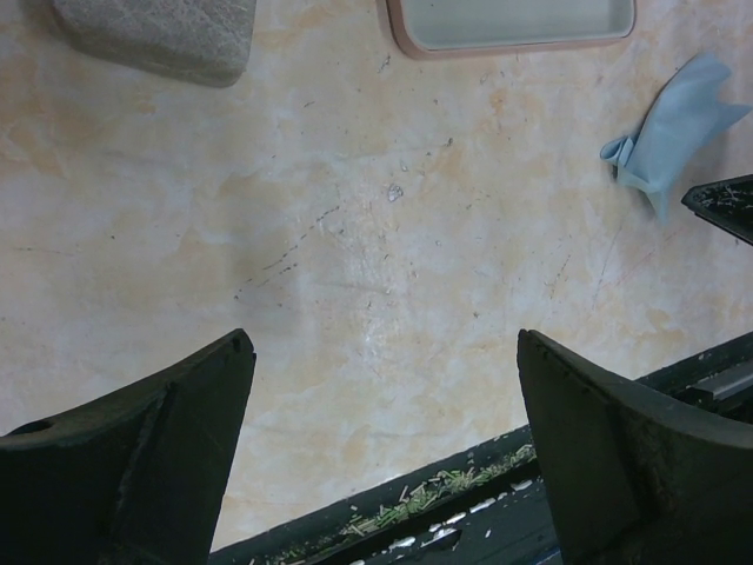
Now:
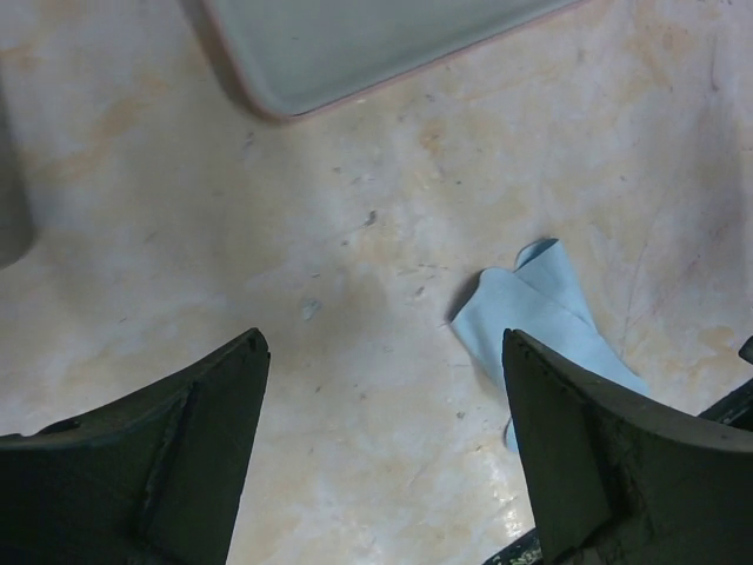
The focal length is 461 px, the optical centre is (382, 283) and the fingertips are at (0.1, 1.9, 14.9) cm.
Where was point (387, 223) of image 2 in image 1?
[458, 149]
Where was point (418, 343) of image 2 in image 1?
[459, 246]
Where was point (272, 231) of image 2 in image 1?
[385, 128]
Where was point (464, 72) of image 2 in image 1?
[526, 64]
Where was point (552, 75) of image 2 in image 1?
[580, 86]
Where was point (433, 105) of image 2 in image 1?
[503, 79]
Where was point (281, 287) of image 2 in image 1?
[381, 170]
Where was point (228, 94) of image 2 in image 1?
[381, 26]
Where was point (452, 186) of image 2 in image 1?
[504, 139]
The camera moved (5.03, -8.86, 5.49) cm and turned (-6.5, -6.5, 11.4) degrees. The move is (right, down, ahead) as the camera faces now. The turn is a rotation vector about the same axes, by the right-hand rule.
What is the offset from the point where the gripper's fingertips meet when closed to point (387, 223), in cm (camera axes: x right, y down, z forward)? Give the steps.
In image 1: (458, 149)
Lens distortion: small
Without the rotation = (458, 149) rotated by (6.5, 6.5, -11.4) degrees = (482, 68)
Disparity in y = 68 − 223 = -155 px
Pixels from centre = 68 − 283 = -215 px
Depth = (focal length × move down − pixels from centre × move ahead) / disparity = (461 × (-8.86) − (-215) × 5.49) / (-155) = (-4084.46 − (-1180.35)) / (-155) = -2904.11 / (-155) = 18.7 cm
Right of the camera = (x − centre x) × depth / focal length = (387 − 382) × 18.7 / 461 = 0.2 cm
Down from the camera = (y − centre y) × depth / focal length = (223 − 283) × 18.7 / 461 = -2.4 cm
From the fingertips = (right, down, depth) − fingertips = (0.2, -2.4, 18.7) − (0.1, 1.9, 14.9) = (0.1, -4.3, 3.8) cm
Would closing now pinch that exact spot? no
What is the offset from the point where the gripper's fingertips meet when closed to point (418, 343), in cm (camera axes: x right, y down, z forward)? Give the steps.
In image 1: (459, 246)
Lens distortion: small
Without the rotation = (459, 246) rotated by (6.5, 6.5, -11.4) degrees = (501, 171)
Disparity in y = 171 − 343 = -172 px
Pixels from centre = 171 − 283 = -112 px
Depth = (focal length × move down − pixels from centre × move ahead) / disparity = (461 × (-8.86) − (-112) × 5.49) / (-172) = (-4084.46 − (-614.88)) / (-172) = -3469.58 / (-172) = 20.2 cm
Right of the camera = (x − centre x) × depth / focal length = (418 − 382) × 20.2 / 461 = 1.6 cm
Down from the camera = (y − centre y) × depth / focal length = (343 − 283) × 20.2 / 461 = 2.6 cm
From the fingertips = (right, down, depth) − fingertips = (1.6, 2.6, 20.2) − (0.1, 1.9, 14.9) = (1.5, 0.7, 5.3) cm
Would closing now pinch that exact spot? no
